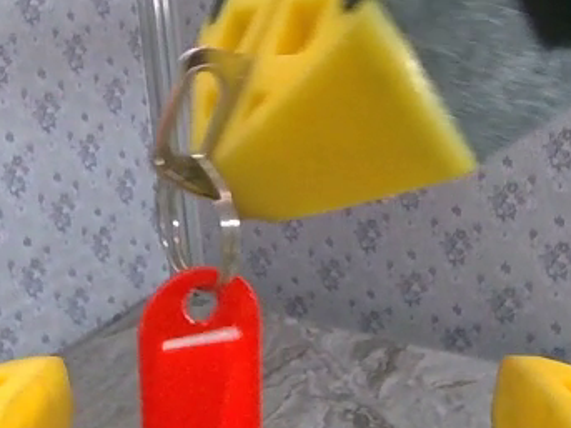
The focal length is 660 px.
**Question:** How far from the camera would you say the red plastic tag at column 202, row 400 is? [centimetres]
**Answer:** approx. 10.5 cm

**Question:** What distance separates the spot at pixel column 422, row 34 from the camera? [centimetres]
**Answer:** approx. 9.5 cm

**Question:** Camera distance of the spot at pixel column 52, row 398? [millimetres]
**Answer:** approx. 91 mm

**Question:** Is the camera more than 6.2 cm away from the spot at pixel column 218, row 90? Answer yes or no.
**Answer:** yes

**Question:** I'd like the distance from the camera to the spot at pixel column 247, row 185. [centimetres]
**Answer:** approx. 10.7 cm

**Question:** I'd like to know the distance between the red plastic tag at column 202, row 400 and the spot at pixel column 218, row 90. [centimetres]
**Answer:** approx. 5.0 cm

